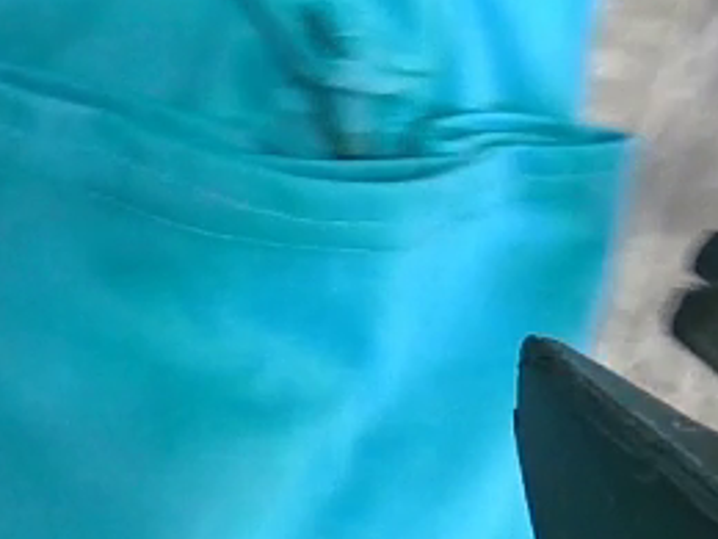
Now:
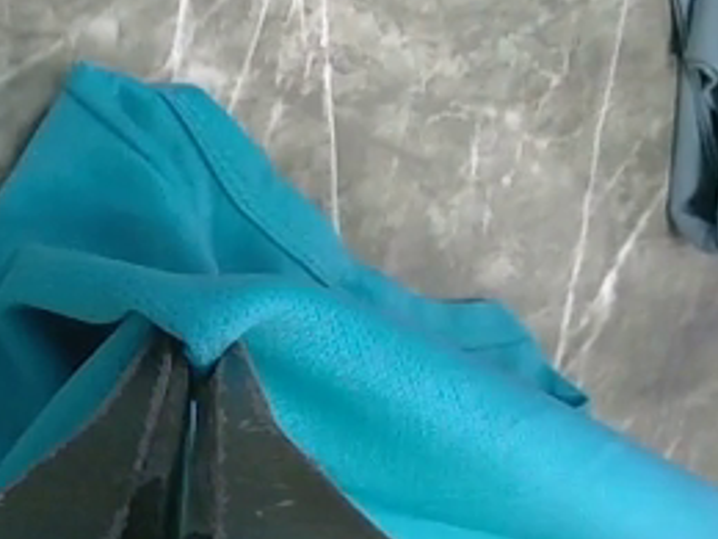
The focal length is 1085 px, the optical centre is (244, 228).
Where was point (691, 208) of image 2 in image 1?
out of view
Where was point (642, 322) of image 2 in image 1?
out of view
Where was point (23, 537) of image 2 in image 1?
on the gripper
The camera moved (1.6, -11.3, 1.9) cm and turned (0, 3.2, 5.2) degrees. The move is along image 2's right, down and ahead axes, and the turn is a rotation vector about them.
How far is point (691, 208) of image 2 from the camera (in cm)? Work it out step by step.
Match in image 1: out of view, so can't triangulate
Estimated depth ≈ 42.3 cm
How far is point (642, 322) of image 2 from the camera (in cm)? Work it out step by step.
Match in image 1: out of view, so can't triangulate
Estimated depth ≈ 42.2 cm
